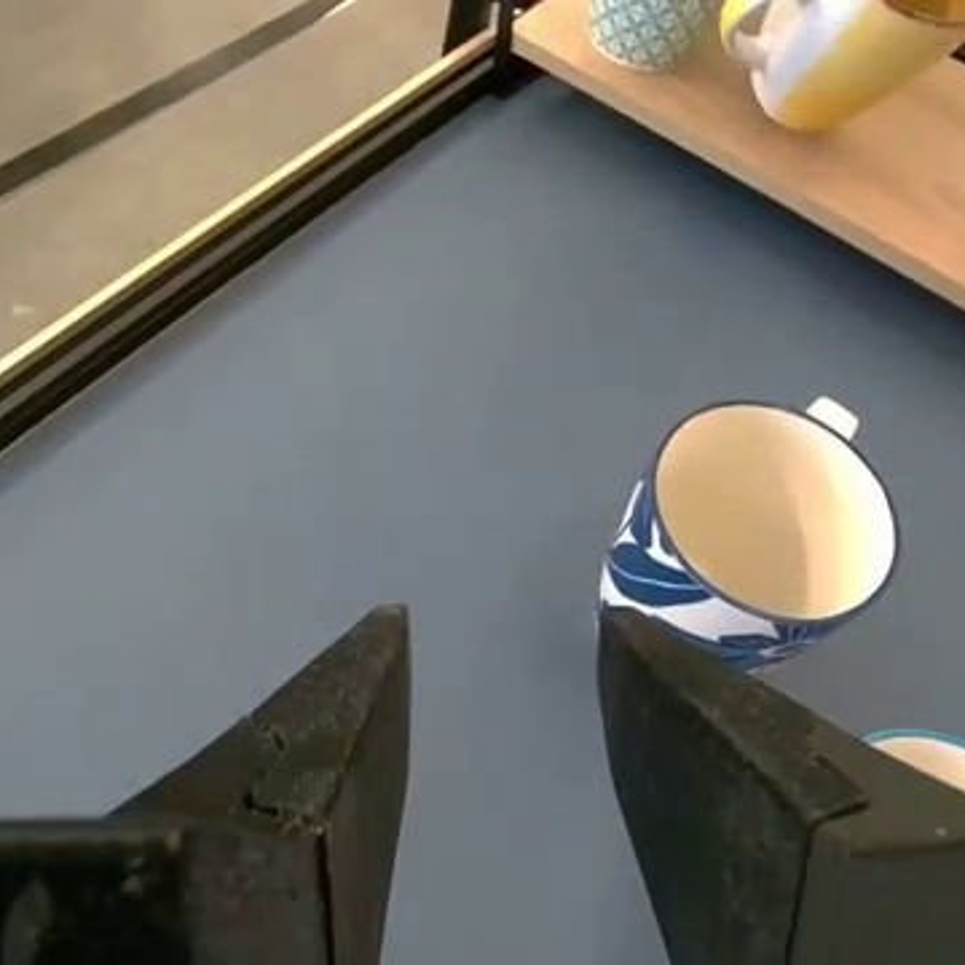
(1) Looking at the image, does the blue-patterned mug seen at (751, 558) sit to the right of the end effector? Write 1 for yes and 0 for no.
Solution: 1
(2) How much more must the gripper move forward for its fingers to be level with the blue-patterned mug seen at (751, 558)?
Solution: The blue-patterned mug seen at (751, 558) is 7.7 in ahead.
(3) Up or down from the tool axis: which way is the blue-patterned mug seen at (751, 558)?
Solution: For pointing at the blue-patterned mug seen at (751, 558), the required vertical shift in the end effector's frame is down.
